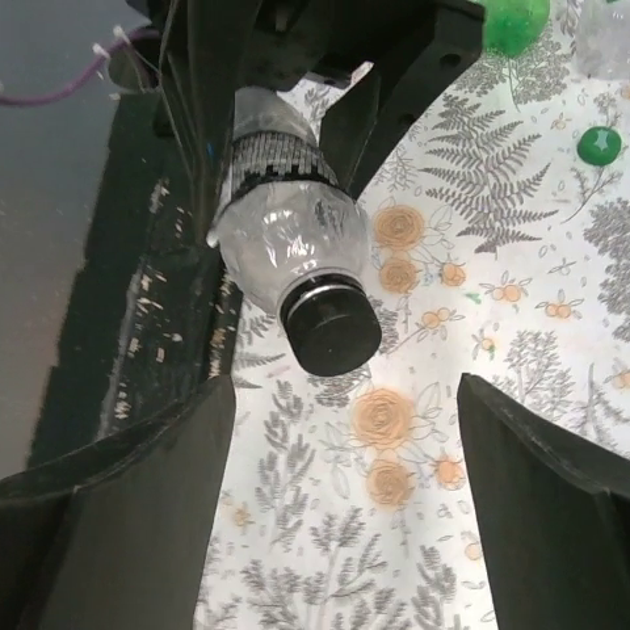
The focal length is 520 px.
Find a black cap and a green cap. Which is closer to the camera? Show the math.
Black cap: at (328, 318), depth ≈ 15.8 cm
Green cap: at (600, 145), depth ≈ 38.7 cm
Compare the depths: 15.8 < 38.7
Closer to the camera: black cap
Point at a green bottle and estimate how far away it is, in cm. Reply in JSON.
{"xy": [515, 22], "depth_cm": 41.6}
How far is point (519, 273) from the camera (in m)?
0.370
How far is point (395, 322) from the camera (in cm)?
36.7
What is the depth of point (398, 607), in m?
0.301
